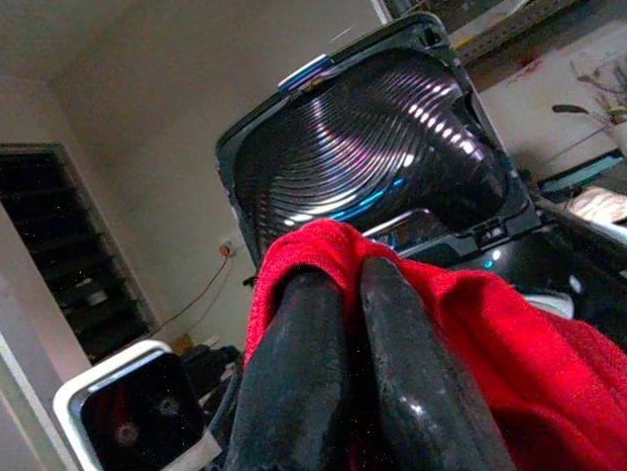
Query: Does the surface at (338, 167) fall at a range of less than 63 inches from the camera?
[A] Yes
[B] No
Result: A
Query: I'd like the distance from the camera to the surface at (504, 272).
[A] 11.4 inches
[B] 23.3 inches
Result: B
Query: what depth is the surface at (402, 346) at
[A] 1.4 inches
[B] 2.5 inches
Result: B
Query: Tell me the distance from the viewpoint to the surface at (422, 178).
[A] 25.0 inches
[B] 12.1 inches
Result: A
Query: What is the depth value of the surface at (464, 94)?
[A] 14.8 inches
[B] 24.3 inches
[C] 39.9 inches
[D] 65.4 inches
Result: B
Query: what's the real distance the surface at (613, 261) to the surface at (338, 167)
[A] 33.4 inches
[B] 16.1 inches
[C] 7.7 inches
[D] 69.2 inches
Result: B
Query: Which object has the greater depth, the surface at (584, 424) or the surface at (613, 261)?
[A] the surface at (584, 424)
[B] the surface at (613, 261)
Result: B
